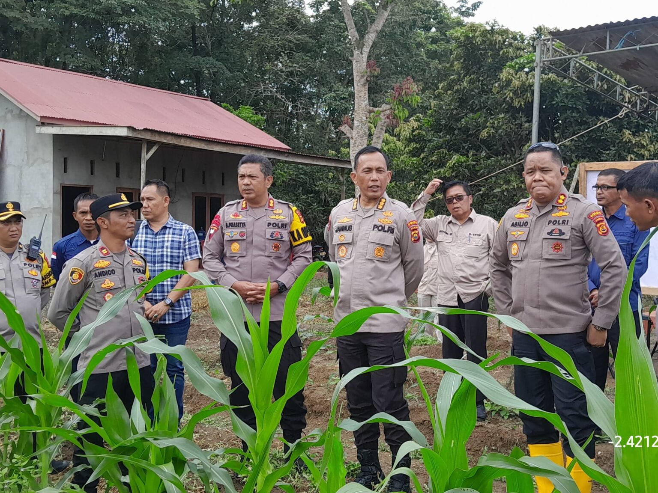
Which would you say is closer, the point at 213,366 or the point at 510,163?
the point at 213,366

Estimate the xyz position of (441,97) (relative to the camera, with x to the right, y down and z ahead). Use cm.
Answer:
(245, -325, 1469)

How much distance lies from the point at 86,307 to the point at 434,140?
12550mm

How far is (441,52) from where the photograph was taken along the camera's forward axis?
22.8 metres

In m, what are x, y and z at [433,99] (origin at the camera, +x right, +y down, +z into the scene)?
(2.39, -3.34, 15.32)

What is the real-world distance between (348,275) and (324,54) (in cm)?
1869

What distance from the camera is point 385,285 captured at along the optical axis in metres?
3.20

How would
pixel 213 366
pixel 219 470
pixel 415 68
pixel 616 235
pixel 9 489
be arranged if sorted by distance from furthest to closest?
pixel 415 68, pixel 213 366, pixel 616 235, pixel 9 489, pixel 219 470

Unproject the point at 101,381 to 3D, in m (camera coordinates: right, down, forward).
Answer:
(-0.96, 0.57, 2.97)

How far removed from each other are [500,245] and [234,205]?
55.7 inches

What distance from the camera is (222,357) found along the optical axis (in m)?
3.44

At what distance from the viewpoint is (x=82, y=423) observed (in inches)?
125

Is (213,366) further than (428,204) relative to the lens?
No

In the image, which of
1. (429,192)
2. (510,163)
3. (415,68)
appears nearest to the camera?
(429,192)

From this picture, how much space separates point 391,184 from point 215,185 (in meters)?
4.28

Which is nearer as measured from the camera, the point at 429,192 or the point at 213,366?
the point at 429,192

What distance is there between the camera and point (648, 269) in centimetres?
525

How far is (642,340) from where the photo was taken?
1.14 metres

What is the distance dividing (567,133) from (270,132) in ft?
32.2

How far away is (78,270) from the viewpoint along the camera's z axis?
3.05 metres

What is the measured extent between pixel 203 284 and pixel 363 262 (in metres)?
1.37

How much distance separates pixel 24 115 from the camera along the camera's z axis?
11591 mm

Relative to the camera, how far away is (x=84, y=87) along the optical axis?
13099 millimetres
